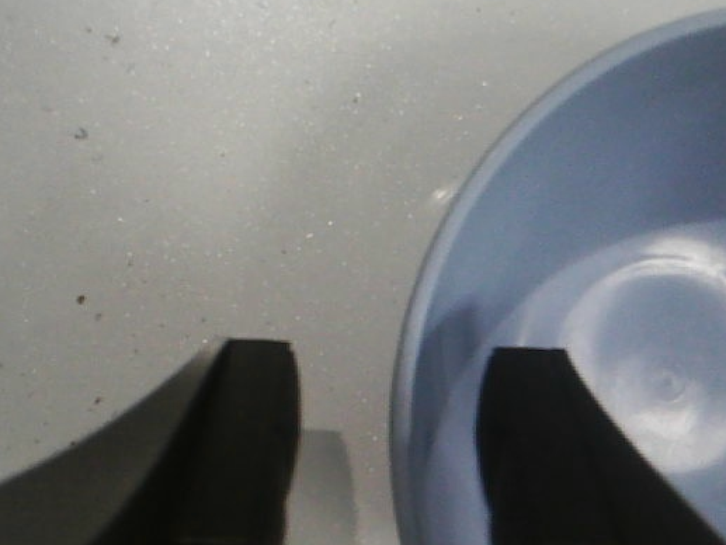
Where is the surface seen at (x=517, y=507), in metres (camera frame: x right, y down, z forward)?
(0.019, 0.029, 0.085)

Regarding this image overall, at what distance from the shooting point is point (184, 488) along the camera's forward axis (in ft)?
0.273

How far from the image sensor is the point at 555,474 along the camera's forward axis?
3.33 inches

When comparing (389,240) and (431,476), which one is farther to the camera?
(389,240)

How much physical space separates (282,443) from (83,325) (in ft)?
0.267

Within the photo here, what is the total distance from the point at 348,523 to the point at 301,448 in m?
0.020

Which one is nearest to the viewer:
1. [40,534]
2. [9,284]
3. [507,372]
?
[40,534]

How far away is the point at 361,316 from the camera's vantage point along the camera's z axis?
0.160 metres

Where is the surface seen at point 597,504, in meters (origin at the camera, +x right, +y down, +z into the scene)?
(0.027, 0.026, 0.079)

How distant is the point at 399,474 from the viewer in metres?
0.104

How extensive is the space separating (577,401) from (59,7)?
14.2 cm

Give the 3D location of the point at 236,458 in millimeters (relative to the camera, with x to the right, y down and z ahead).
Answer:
(-16, 23, 88)

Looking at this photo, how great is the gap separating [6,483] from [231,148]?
3.87 inches

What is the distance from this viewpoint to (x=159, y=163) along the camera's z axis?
15.9 cm

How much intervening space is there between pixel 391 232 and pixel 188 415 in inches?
3.16

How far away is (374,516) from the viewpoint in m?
0.159

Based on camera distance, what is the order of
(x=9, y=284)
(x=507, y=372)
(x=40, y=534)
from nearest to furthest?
(x=40, y=534) → (x=507, y=372) → (x=9, y=284)

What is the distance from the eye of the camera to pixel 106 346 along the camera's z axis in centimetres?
15.8

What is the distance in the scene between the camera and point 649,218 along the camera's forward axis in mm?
154

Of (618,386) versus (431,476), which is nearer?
(431,476)

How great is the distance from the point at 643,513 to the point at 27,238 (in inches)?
5.41

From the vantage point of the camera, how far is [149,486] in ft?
0.249
